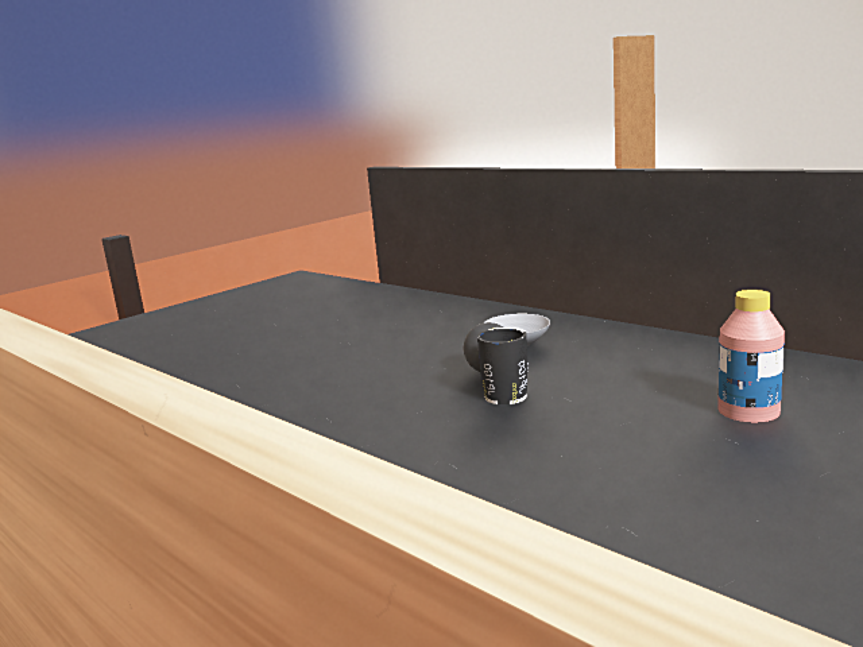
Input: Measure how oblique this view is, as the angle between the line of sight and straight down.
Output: about 73°
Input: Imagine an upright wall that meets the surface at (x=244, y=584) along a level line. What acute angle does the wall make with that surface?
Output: about 0°
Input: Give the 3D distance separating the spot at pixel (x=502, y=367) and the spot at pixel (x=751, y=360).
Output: about 24 centimeters
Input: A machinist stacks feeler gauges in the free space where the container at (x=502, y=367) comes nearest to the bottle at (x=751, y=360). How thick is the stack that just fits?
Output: about 19 centimeters
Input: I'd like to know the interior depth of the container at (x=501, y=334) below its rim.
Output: about 7 centimeters
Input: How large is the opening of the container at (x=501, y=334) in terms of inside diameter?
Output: about 5 centimeters
